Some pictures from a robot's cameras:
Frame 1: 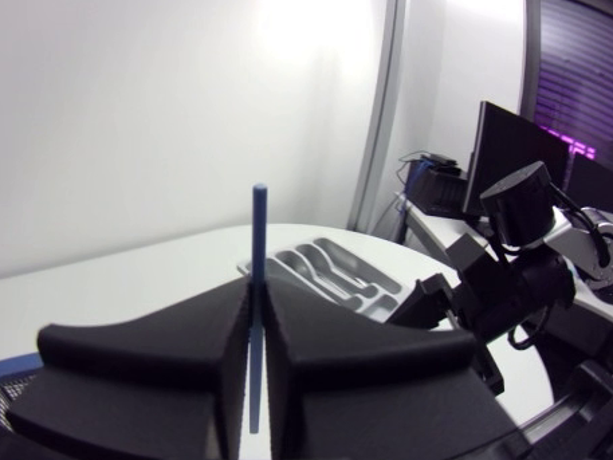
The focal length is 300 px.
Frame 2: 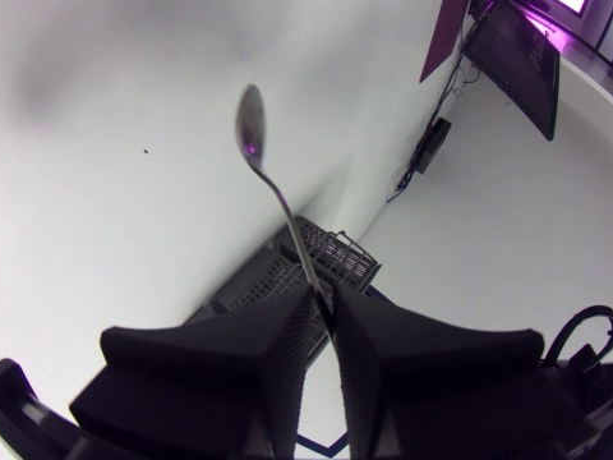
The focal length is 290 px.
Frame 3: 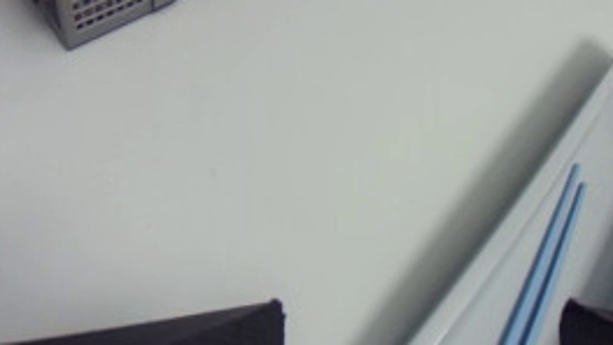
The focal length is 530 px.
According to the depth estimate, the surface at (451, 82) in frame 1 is 179 cm from the camera.
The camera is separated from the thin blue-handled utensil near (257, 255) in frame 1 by 10 cm.
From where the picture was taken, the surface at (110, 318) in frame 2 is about 17 cm away.
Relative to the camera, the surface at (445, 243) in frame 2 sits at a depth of 93 cm.
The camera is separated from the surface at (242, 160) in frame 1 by 83 cm.
